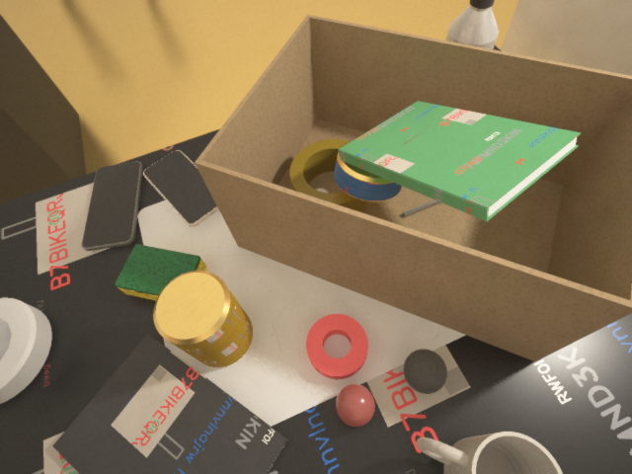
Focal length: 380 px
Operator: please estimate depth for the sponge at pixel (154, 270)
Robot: 47.3 cm
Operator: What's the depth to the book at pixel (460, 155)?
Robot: 36.3 cm
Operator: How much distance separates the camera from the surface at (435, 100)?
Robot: 49.9 cm
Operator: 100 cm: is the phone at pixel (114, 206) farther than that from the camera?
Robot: no
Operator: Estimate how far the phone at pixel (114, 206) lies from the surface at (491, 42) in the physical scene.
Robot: 57.6 cm
